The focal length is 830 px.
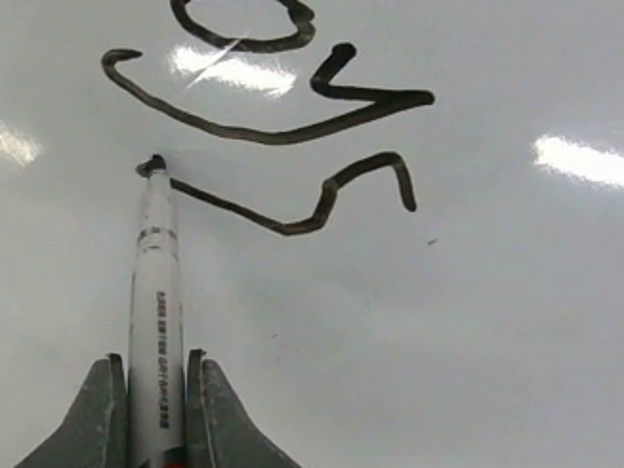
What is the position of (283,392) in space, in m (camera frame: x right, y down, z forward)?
(-0.008, 0.041, 0.212)

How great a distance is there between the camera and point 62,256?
0.203m

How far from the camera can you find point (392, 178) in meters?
0.186

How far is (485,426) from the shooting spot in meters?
0.209

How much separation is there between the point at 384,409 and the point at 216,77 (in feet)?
0.303

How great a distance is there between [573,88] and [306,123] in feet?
0.174

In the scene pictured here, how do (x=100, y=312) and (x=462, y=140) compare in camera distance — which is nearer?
(x=462, y=140)

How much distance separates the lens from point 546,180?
18.4 cm

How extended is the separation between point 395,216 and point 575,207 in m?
0.037

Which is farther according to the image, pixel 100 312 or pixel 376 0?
pixel 100 312

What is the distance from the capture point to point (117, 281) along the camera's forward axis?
20.5cm

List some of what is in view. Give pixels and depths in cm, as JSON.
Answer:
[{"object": "white marker", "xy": [155, 310], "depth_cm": 14.6}]

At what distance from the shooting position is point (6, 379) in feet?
0.731

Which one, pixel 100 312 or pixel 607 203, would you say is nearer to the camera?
pixel 607 203

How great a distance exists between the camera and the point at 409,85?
178 millimetres

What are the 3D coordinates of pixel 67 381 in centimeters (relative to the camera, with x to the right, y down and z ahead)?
(-6.8, 4.1, 22.0)

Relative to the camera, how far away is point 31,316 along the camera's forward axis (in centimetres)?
21.3

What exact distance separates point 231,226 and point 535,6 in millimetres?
78
